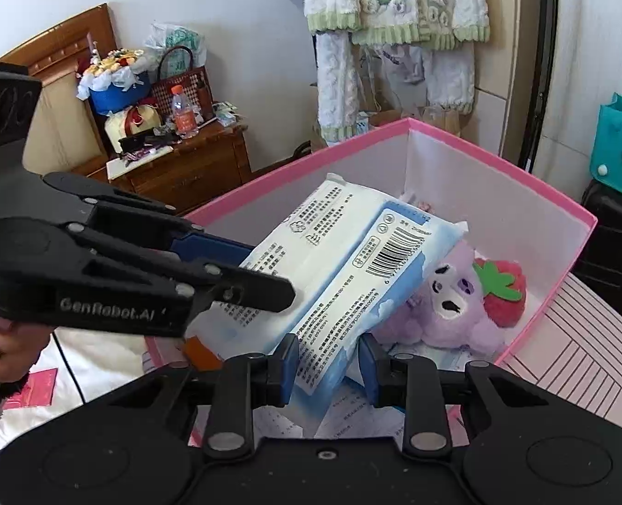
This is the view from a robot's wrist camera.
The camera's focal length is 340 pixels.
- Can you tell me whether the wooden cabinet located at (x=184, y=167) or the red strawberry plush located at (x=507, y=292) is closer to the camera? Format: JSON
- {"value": "red strawberry plush"}
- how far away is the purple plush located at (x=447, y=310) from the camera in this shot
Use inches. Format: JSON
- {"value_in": 9}
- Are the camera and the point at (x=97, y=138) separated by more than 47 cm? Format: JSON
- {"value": true}
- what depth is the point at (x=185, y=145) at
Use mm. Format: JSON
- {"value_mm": 965}
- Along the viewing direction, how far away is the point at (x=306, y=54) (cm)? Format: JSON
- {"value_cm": 134}
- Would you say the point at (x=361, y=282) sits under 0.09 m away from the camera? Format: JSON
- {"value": false}
